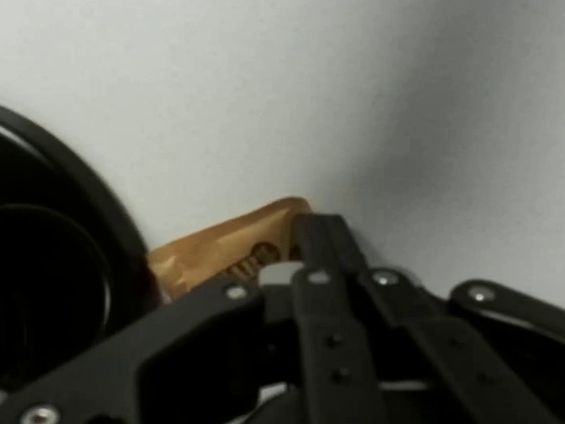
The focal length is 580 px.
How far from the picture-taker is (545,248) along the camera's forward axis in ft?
0.556

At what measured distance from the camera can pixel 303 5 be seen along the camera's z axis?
0.518 ft

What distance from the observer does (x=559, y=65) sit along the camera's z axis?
15.1cm

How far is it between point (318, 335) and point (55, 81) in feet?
0.427

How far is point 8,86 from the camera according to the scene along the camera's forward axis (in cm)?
18.6

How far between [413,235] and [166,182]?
0.078 m

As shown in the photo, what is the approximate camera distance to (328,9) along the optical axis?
0.515 feet

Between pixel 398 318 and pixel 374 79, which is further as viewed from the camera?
pixel 374 79

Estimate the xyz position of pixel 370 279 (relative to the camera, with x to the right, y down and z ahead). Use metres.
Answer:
(0.019, 0.015, 0.132)

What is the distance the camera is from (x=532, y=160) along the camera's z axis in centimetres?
16.1

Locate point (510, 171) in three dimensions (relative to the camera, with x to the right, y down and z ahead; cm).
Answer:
(6.0, -1.1, 16.4)

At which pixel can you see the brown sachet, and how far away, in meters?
(233, 242), 0.186 meters

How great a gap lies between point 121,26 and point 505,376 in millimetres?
138

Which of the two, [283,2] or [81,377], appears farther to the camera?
[283,2]

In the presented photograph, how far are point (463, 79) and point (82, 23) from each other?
11.2cm

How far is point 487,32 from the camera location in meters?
0.152

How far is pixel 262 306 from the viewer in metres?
0.123

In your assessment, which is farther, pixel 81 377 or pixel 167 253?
pixel 167 253
